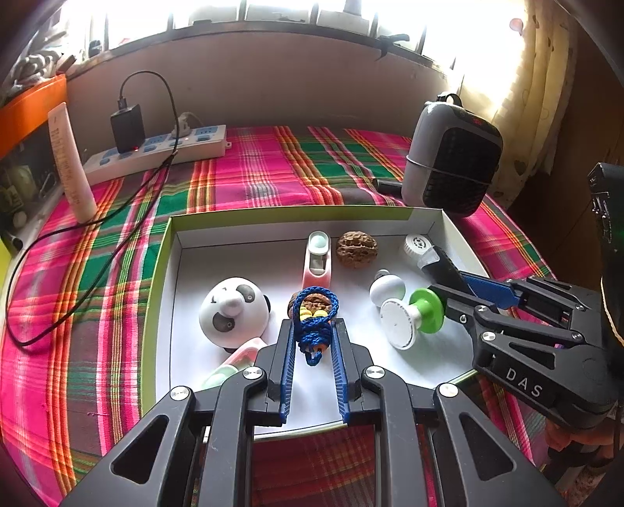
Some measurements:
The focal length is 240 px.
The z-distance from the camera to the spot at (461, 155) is 0.190 metres.
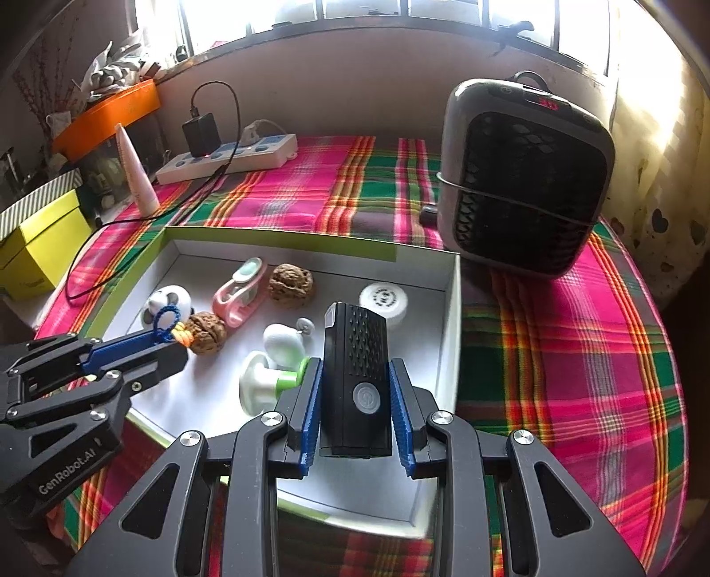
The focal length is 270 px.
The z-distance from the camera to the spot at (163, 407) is 0.133 metres.
